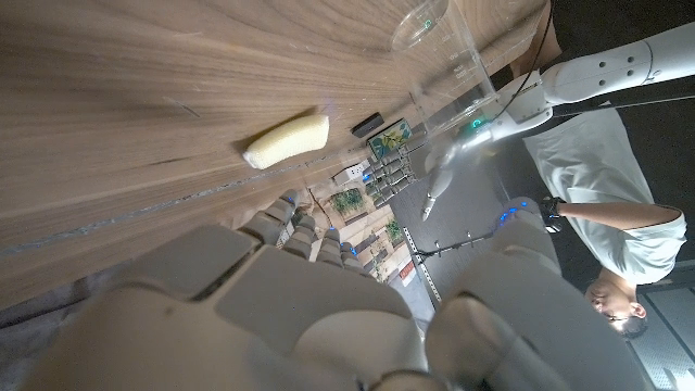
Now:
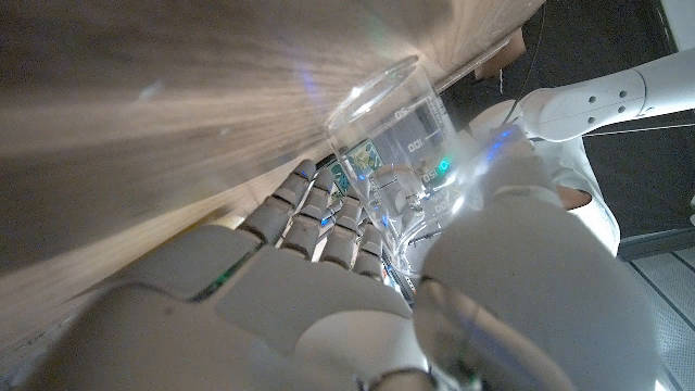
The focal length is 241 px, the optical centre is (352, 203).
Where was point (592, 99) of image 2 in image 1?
[602, 64]
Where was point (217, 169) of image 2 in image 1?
[343, 38]
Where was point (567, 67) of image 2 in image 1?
hidden
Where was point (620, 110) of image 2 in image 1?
[629, 73]
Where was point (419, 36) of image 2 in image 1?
out of view
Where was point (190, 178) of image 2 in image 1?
[336, 34]
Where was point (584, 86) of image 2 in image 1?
[595, 54]
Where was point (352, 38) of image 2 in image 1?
out of view
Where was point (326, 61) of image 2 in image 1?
out of view
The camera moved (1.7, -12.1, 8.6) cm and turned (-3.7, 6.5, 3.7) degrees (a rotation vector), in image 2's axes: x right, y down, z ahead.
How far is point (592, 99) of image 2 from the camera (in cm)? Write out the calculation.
Same point in image 1: (602, 64)
Lens distortion: small, but non-square pixels can throw off triangulation
Depth ≈ 30.6 cm
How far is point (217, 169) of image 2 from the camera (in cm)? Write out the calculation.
Same point in image 1: (343, 38)
Lens distortion: small, but non-square pixels can throw off triangulation
Depth ≈ 9.7 cm
